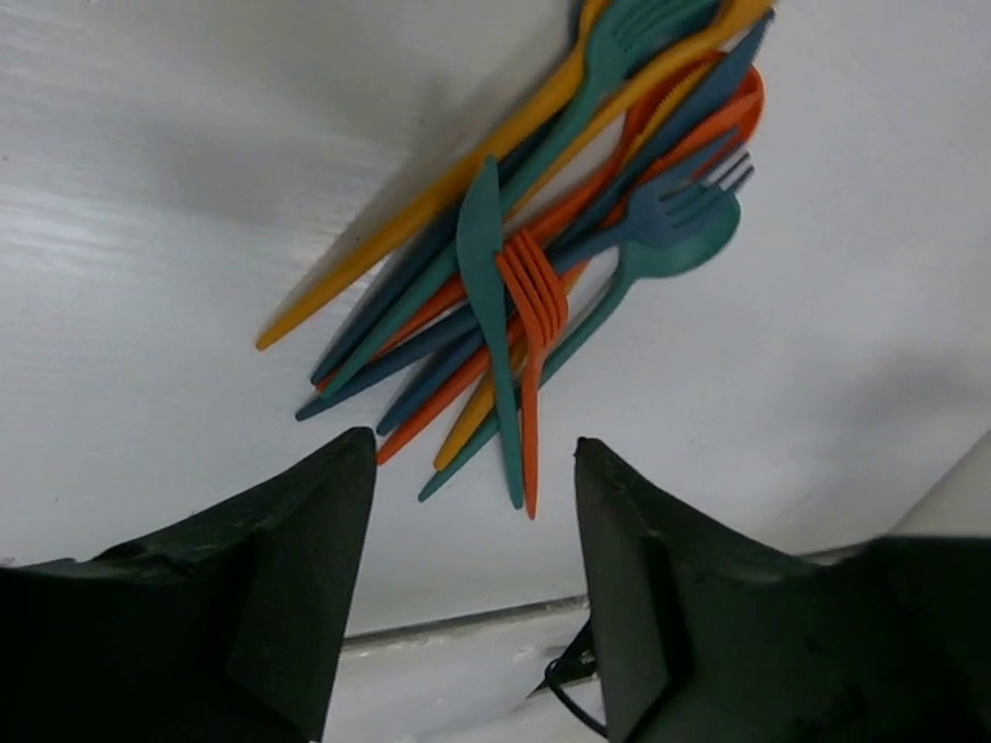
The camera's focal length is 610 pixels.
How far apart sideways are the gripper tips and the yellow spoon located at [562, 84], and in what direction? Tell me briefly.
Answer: Looks like 24mm right.
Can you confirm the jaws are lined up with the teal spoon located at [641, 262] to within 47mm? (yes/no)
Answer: no
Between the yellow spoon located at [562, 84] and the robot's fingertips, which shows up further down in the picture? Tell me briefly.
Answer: The robot's fingertips are further down in the picture.
